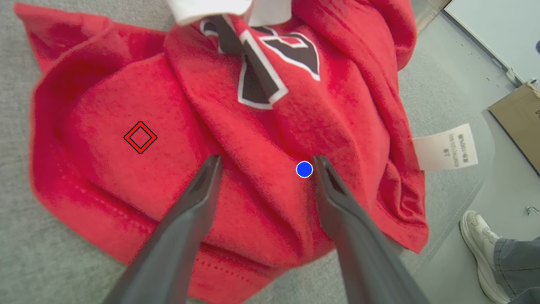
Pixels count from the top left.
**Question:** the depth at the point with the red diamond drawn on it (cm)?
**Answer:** 8.9 centimetres

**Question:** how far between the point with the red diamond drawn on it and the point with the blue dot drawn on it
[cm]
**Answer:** 6.5 centimetres

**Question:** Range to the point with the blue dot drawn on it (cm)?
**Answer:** 10.2 centimetres

